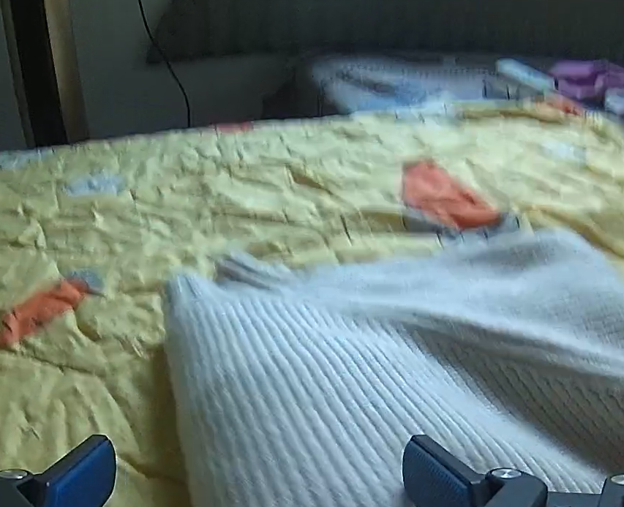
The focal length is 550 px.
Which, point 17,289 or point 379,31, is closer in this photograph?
point 17,289

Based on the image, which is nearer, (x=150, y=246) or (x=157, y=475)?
(x=157, y=475)

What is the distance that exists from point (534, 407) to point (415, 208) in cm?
31.6

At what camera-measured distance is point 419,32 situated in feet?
4.981

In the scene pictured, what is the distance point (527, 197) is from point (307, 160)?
0.244 metres

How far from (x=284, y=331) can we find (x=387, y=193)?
1.060 ft

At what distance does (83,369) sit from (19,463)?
0.078 m

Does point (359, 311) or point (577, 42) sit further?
point (577, 42)

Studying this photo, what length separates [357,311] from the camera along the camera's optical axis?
0.805ft

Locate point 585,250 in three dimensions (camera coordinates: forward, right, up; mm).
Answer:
(274, 150, 5)

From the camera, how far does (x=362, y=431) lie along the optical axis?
0.161 m

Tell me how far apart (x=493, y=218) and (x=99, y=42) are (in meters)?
1.216

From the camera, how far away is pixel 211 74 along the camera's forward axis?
1.422 metres

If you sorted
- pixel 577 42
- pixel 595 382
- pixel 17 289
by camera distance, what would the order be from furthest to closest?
pixel 577 42
pixel 17 289
pixel 595 382

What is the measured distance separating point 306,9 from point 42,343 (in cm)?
133.0

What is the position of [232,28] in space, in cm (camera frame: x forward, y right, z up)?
(138.7, -20.0, 61.3)

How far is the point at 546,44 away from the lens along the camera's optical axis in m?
1.616

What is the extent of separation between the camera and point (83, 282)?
0.386 meters

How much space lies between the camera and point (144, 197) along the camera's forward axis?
0.527 metres

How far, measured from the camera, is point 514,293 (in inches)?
10.13

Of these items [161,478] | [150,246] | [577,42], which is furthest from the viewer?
[577,42]

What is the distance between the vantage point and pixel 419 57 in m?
1.444

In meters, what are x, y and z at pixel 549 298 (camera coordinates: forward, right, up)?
(0.246, 0.115, -0.019)
